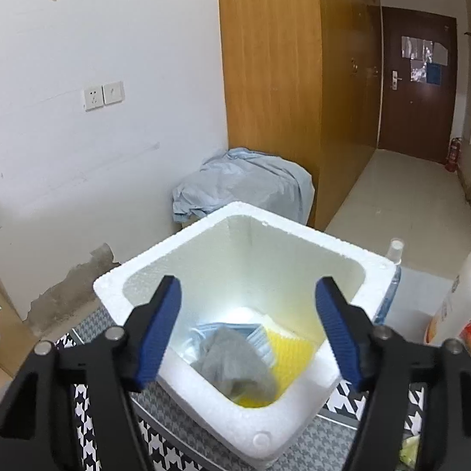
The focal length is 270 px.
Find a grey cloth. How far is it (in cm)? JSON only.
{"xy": [267, 182], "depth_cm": 124.1}
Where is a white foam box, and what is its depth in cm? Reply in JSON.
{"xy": [243, 256], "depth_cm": 28.4}
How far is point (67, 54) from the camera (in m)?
0.659
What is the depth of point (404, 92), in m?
2.746
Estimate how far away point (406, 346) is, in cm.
6.4
